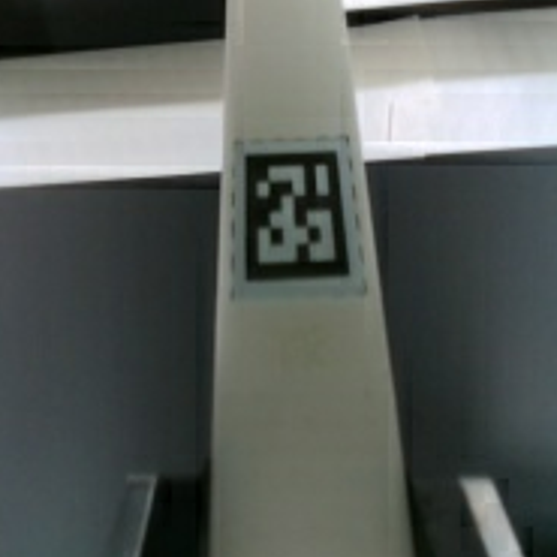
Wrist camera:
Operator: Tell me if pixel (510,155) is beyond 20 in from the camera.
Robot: no
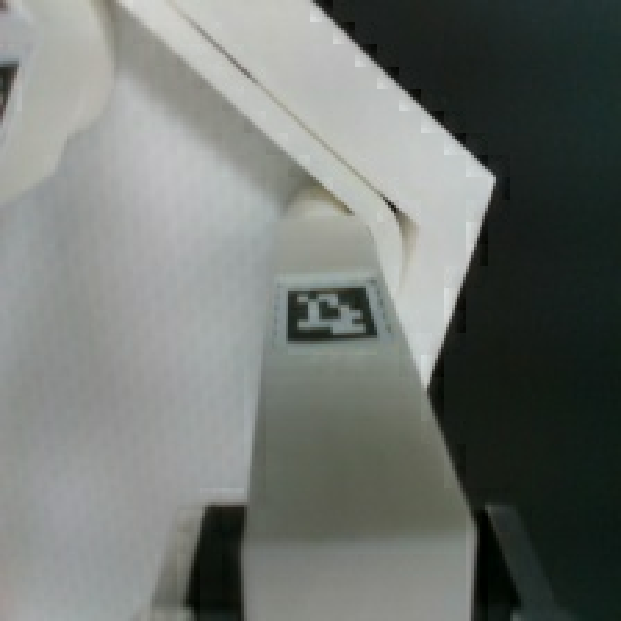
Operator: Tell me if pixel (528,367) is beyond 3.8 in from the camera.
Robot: yes
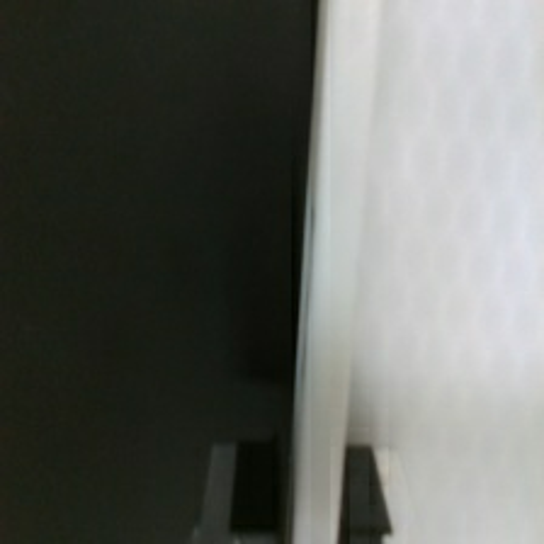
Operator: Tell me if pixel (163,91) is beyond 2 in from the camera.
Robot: yes
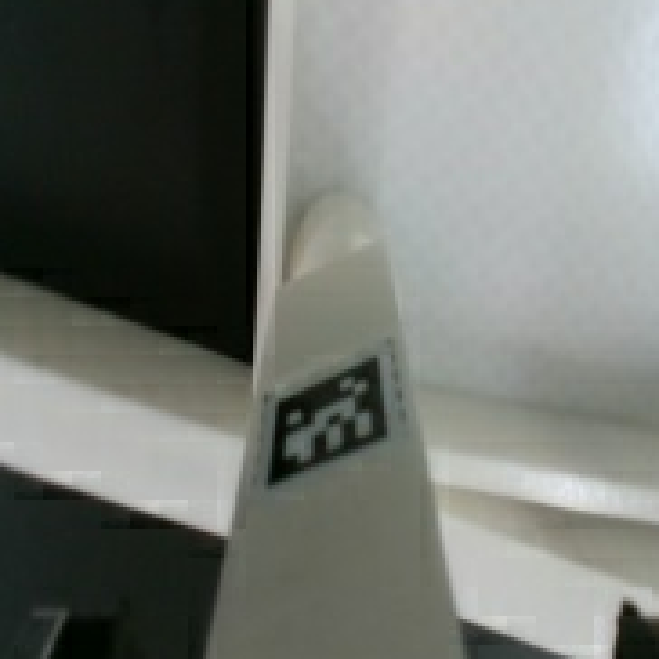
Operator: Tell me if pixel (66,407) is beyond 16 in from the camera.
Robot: no
